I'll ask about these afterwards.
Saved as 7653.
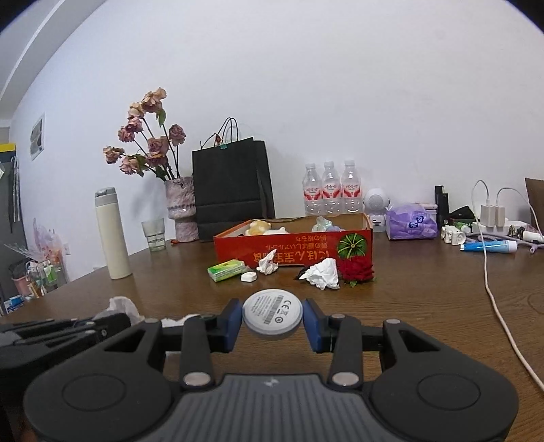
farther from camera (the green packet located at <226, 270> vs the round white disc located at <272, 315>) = green packet
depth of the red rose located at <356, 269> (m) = 0.389
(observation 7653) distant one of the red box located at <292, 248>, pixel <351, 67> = pixel <351, 67>
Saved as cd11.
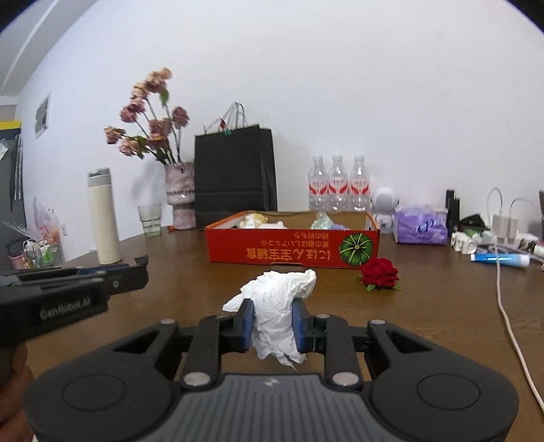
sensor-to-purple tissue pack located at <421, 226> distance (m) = 0.534
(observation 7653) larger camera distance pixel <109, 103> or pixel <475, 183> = pixel <109, 103>
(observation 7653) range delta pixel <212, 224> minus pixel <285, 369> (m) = 0.623
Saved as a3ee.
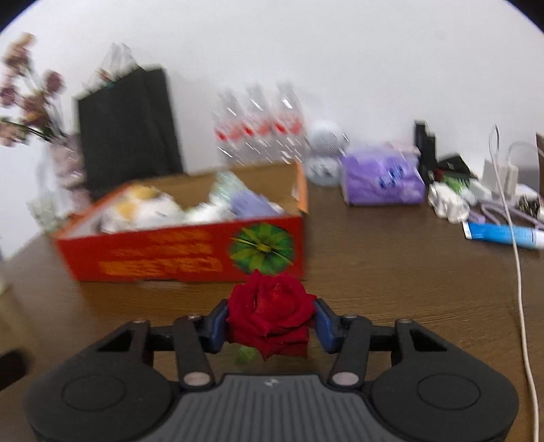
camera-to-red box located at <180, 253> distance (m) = 0.236
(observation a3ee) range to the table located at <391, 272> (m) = 0.239
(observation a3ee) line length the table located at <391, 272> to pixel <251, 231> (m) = 0.148
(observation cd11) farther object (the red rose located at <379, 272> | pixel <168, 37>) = pixel <168, 37>
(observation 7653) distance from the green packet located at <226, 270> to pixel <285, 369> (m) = 0.278
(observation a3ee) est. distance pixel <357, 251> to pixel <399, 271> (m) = 0.057
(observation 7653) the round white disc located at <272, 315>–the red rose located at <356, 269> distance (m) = 0.299
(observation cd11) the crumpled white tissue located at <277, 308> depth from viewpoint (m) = 0.126
